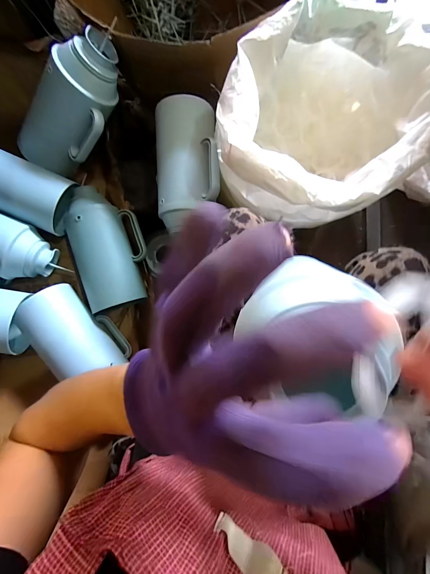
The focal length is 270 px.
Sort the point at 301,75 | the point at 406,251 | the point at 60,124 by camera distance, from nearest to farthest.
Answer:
the point at 406,251 → the point at 301,75 → the point at 60,124

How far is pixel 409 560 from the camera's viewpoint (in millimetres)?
629

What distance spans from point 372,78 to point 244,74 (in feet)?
0.889

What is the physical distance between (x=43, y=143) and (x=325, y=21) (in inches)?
26.16

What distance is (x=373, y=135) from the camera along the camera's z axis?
563mm

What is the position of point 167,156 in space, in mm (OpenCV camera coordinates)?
(-114, -315, 640)

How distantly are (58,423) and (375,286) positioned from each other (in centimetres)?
43.0

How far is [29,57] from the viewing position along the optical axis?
715 mm

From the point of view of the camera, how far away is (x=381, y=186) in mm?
448

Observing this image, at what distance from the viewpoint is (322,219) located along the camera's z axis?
1.711 feet

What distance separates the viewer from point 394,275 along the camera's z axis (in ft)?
1.249

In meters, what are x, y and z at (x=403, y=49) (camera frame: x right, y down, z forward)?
(0.318, -0.401, 0.449)

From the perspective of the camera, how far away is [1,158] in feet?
2.126

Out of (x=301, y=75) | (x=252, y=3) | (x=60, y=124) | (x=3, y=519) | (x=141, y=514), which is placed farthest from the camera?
(x=252, y=3)

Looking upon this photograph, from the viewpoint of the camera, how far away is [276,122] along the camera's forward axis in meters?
0.563

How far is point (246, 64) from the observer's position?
0.460 m

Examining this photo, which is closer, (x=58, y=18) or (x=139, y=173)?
(x=139, y=173)

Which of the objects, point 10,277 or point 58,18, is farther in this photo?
point 58,18

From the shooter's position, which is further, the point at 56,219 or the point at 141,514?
the point at 56,219

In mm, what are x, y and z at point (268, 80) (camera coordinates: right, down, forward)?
(100, -383, 492)

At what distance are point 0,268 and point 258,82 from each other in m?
0.699

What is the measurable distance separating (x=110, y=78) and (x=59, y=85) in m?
0.112

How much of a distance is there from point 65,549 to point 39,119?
81.5 cm
